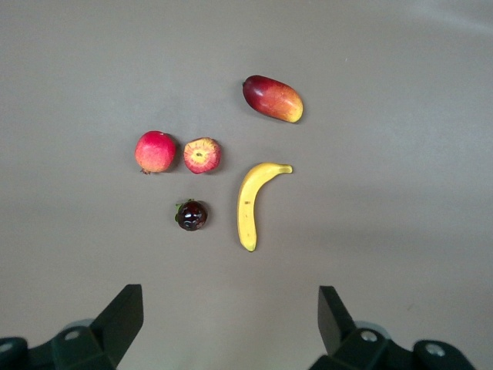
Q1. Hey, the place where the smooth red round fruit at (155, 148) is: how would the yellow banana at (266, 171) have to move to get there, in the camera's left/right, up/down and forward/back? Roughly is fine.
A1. 207 millimeters left / 41 millimeters up / 29 millimeters back

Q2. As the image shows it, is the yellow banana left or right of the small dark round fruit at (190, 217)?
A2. Right

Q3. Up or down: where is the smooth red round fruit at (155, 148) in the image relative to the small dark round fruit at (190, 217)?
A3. Up

